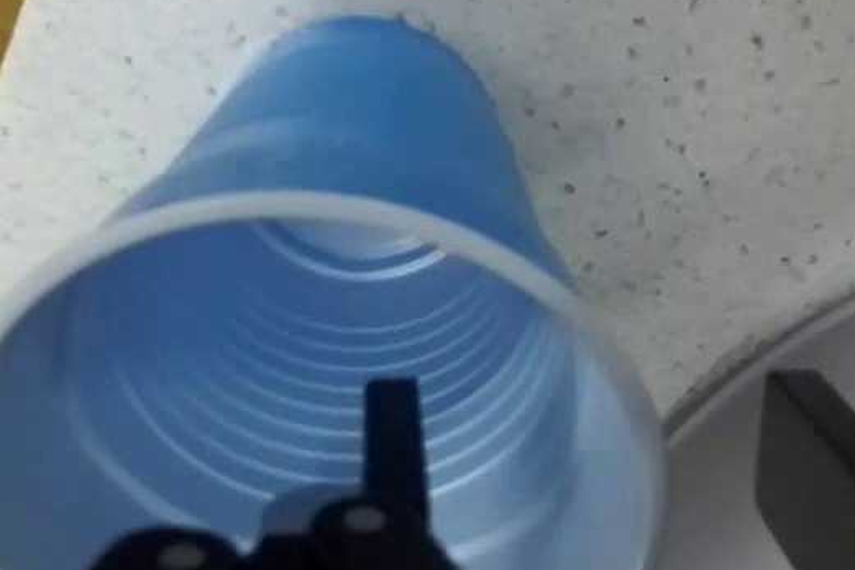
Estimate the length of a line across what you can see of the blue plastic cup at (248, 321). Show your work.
Physical span ≈ 7.1 cm
Edge pixels: (4, 304), (615, 347)
Apparent span = sqrt((615 - 4)^2 + (347 - 304)^2) = 613 px
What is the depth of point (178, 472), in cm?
20.3
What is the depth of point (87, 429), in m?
0.186
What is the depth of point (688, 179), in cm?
25.6
